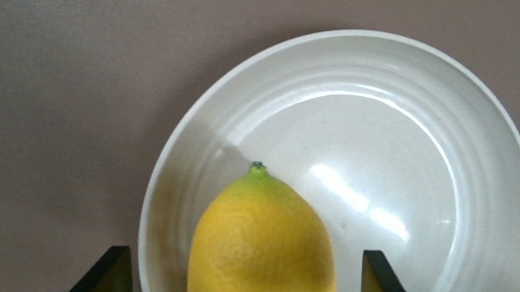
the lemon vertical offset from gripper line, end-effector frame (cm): 1.3 up
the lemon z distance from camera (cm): 13.9
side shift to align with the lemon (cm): 0.7 to the right
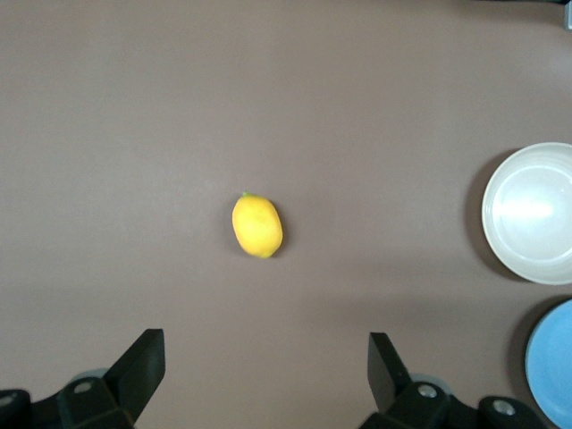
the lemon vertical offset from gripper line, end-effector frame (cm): 2.9 up
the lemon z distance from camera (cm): 43.3
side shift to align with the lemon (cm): 3.0 to the left
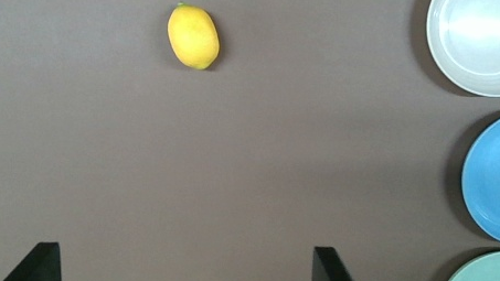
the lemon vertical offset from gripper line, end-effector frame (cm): 12.1 up
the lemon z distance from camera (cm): 53.3
